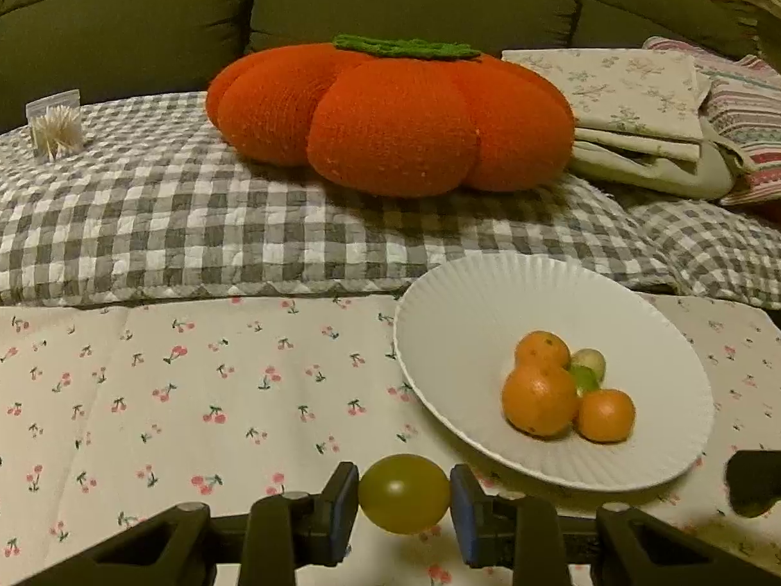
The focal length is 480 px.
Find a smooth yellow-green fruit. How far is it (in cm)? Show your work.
Position in the image: (405, 494)
Edge pixels: (404, 454), (404, 534)
Apparent span = 534 − 454 = 80 px
Physical span ≈ 2.6 cm
Depth = focal length × physical span / apparent span = 480 × 2.6 / 80 = 15.6 cm
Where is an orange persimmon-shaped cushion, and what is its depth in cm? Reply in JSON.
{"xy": [392, 117], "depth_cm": 31.1}
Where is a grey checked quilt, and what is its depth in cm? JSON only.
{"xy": [155, 226], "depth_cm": 32.5}
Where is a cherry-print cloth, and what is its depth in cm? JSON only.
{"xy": [155, 393], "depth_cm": 27.3}
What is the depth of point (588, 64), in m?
0.568
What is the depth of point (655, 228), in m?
0.509
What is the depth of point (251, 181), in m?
0.361
